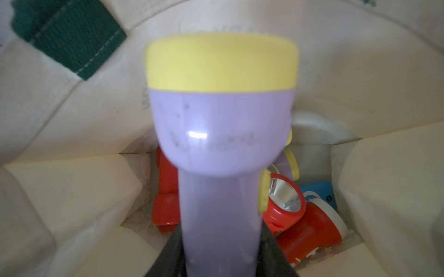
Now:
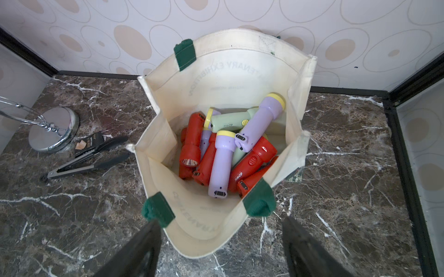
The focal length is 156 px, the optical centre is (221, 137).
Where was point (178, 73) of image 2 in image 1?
[83, 84]
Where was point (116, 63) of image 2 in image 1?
hidden
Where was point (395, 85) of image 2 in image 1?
out of view
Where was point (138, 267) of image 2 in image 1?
on the gripper
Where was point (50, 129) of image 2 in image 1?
out of view
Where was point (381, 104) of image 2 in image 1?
out of view
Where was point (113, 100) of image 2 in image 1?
hidden
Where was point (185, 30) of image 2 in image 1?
out of view
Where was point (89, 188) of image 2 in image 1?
hidden
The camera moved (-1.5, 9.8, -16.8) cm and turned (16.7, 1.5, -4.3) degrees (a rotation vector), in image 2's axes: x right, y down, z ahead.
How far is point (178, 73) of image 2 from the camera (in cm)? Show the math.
In image 1: (83, 84)
Lens distortion: small
Without the rotation = (83, 84) rotated by (-16.7, -1.5, 4.3) degrees = (87, 121)
Shift in x = 87 − 178 = -91 px
Pixels from centre = 87 − 221 = -134 px
Depth = (focal length × move right − pixels from centre × move ahead) ÷ shift = (156 × (-1.5) − (-134) × (-16.8)) ÷ (-91) = (-234 − 2251.2) ÷ (-91) = -2485.2 ÷ (-91) = 27.3 cm
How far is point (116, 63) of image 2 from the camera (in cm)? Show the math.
In image 1: hidden, so can't triangulate
Estimated depth ≈ 54.4 cm
